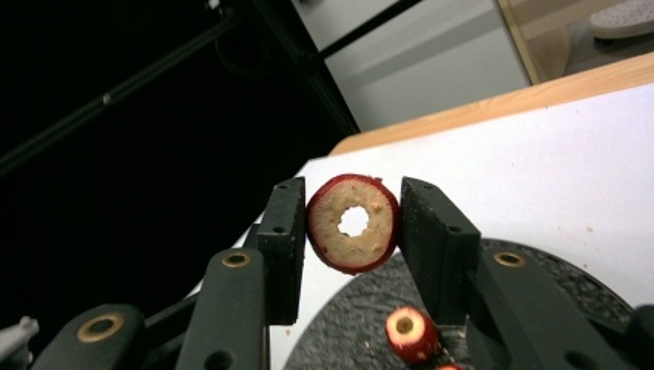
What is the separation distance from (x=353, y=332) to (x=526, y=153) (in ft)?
0.70

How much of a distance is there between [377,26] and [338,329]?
3.916ft

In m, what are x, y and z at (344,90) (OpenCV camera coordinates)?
(0.104, -0.534, 1.892)

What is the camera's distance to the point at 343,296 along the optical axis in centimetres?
26.2

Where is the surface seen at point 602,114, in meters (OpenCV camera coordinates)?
(0.230, -0.058, 0.277)

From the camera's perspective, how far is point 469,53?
4.639ft

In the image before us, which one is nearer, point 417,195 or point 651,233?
point 417,195

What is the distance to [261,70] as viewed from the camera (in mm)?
1560

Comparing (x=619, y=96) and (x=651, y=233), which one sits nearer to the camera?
(x=651, y=233)

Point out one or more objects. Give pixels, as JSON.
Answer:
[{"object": "fruit ring", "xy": [353, 224]}]

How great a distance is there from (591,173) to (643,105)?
80 millimetres

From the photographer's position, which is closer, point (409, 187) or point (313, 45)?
point (409, 187)

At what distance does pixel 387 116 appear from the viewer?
1840mm

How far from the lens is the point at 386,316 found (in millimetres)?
232

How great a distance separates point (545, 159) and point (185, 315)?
11.87 inches

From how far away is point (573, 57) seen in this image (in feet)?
5.36

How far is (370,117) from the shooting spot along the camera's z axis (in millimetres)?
1911

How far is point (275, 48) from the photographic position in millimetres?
1503
